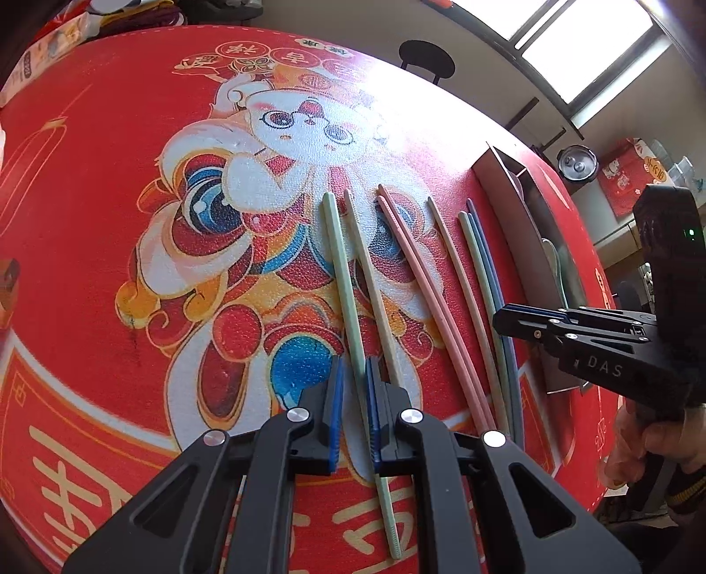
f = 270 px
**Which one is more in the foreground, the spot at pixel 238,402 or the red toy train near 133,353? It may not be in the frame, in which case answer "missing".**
missing

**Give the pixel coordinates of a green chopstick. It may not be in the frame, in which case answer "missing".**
342,274

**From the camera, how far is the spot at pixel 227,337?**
11.6 cm

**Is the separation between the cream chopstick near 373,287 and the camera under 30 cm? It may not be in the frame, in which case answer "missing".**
yes

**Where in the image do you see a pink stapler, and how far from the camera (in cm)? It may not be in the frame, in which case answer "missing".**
missing

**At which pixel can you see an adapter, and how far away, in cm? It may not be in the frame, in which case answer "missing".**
missing

